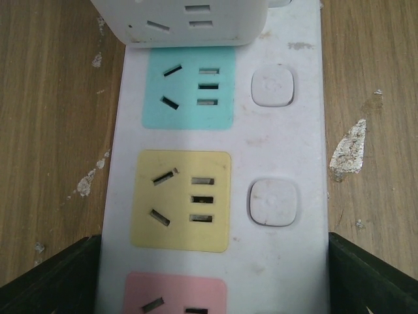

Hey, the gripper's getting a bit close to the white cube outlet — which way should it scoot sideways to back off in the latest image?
Right
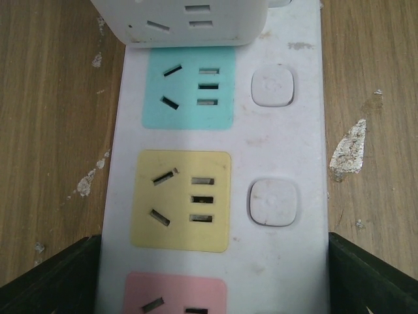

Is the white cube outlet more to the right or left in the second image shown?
Left
